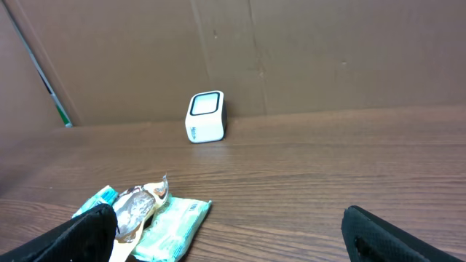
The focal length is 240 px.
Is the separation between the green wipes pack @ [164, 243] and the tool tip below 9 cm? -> No
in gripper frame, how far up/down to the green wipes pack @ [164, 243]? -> 17.1 cm down
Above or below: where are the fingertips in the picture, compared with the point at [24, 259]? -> Above
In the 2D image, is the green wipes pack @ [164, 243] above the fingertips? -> No
